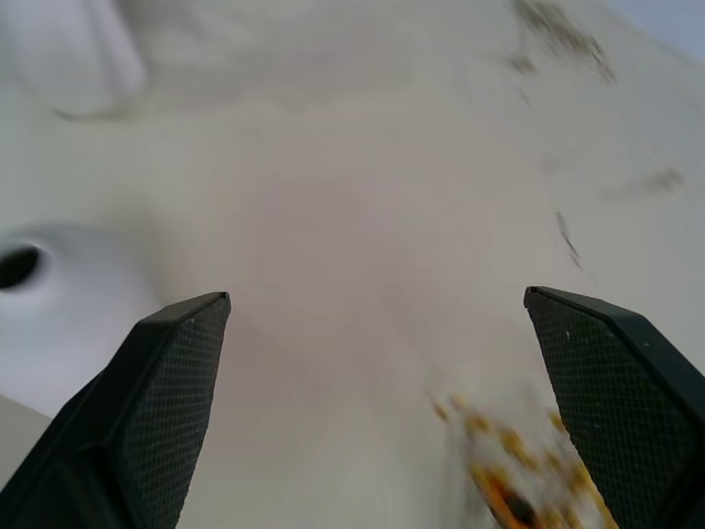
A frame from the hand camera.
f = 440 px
Which is more close to camera, the spot at <632, 327> or the spot at <223, 307>? The spot at <632, 327>
What depth would a depth sensor at the camera report for the spot at <629, 364>, in cm? 6.8 cm
depth of the spot at <119, 387>
Use cm. 6.1 cm
distance camera the spot at <625, 359>
Use cm. 6.8 cm
I need to know if the spot at <649, 430> is closer than 4.9 cm to the camera. Write 1 for yes and 0 for no. 0
